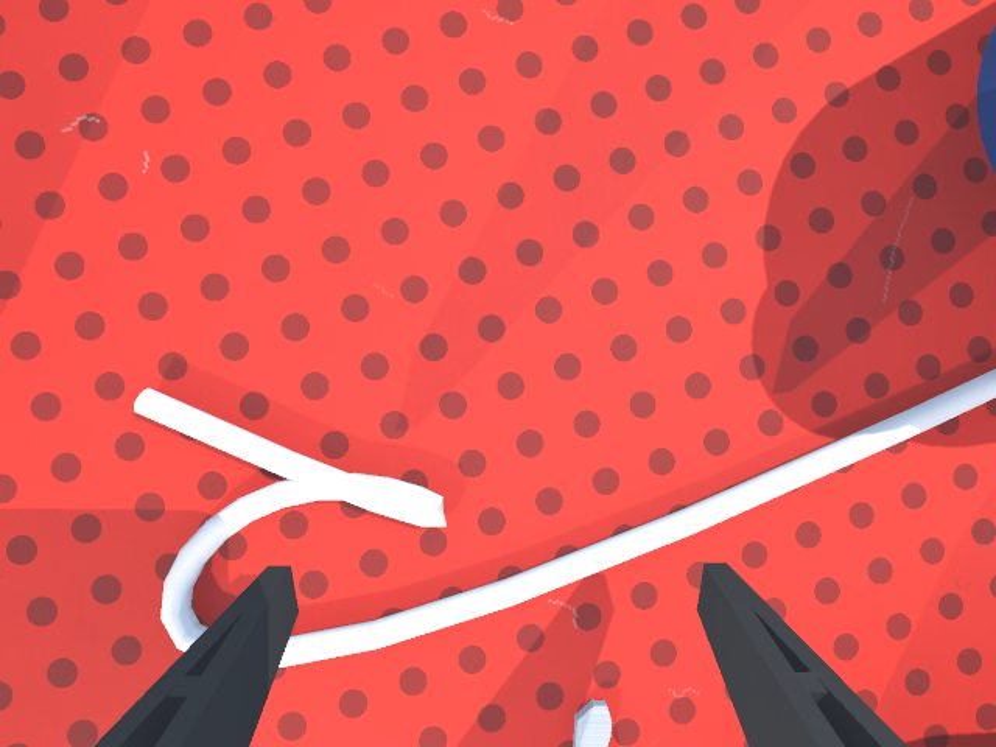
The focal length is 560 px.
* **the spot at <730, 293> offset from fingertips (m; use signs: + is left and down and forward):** (-0.05, -0.04, 0.04)
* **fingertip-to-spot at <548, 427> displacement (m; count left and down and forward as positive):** (-0.01, -0.01, 0.03)
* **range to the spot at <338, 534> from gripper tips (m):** 0.04
